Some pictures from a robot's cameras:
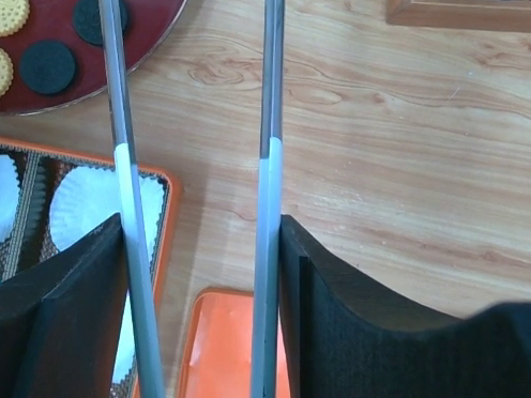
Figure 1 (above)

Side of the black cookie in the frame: left.
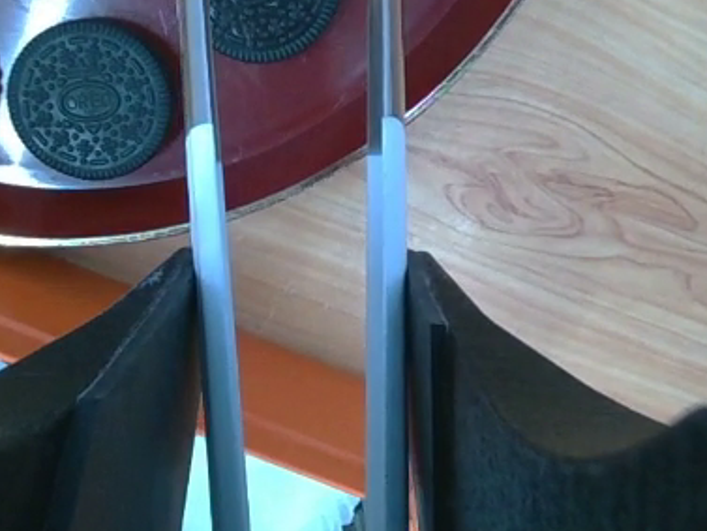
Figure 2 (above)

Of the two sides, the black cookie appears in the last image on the left.
